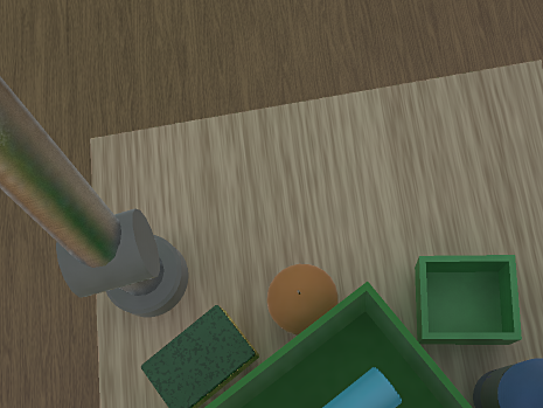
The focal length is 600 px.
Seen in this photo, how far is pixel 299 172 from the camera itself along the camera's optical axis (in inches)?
27.69

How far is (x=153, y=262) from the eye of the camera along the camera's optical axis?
0.58 m

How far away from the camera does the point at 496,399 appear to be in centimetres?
49.0

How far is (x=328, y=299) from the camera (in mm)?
591

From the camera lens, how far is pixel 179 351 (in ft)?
2.03

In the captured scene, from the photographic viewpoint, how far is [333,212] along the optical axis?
68.1cm

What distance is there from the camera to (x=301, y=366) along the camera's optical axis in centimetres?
62.6

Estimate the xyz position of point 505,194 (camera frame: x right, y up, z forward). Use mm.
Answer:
(258, 10, 660)

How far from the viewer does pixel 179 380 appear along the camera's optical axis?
608mm

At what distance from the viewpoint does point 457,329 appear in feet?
2.02
